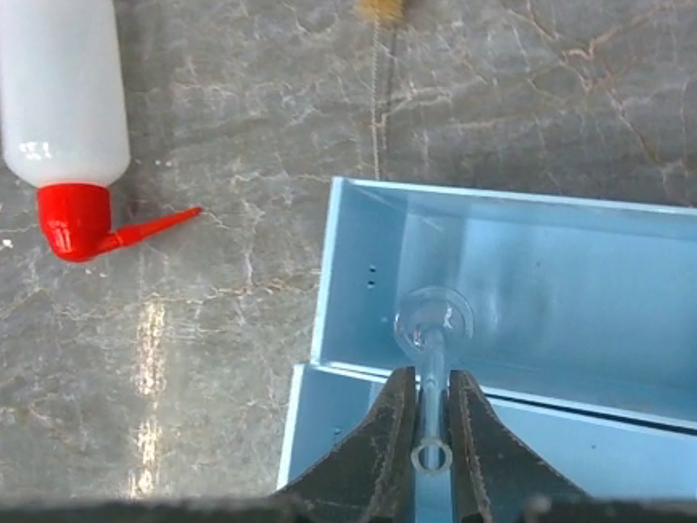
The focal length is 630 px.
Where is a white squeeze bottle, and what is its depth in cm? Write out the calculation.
Position in the image: (50, 15)
Endpoints: (2, 133), (120, 83)
Size in the image = √((120 - 2)² + (133 - 83)²) = 128 px
Actual size ≈ 6.4 cm
Depth = focal length · actual size / size in the image = 630 · 6.4 / 128 = 31.5 cm
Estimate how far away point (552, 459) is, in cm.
9.2
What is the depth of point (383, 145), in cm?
32.0
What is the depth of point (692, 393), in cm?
26.9
